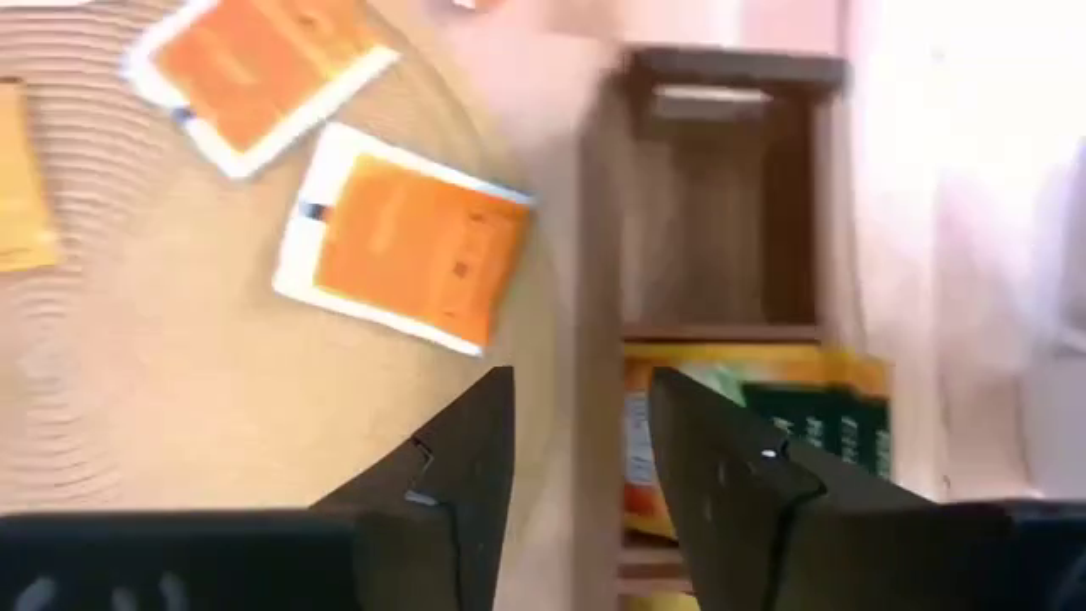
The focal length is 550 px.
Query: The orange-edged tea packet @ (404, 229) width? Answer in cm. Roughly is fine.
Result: 9cm.
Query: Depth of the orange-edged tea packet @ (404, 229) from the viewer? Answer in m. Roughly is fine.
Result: 0.21m.
